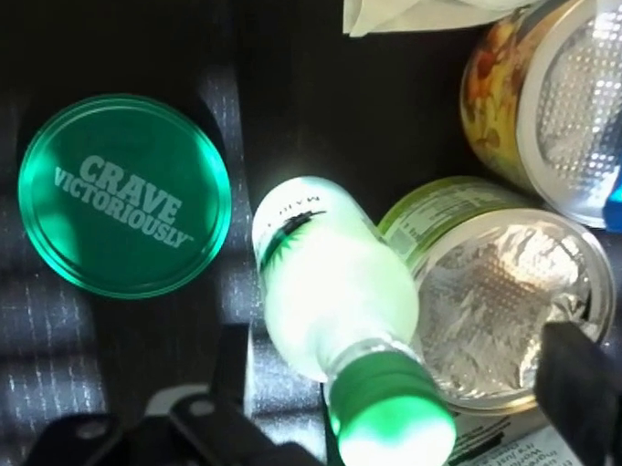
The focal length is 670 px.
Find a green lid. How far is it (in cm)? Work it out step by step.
Position in the image: (123, 190)
Endpoints: (18, 196), (230, 196)
Apparent span = 230 - 18 = 212 px
True span ~ 8.7 cm
Depth = focal length * true span / apparent span = 670 * 8.7 / 212 = 27.5 cm
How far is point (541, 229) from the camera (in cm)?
23.7
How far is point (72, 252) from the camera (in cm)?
28.6
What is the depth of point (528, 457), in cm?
26.2
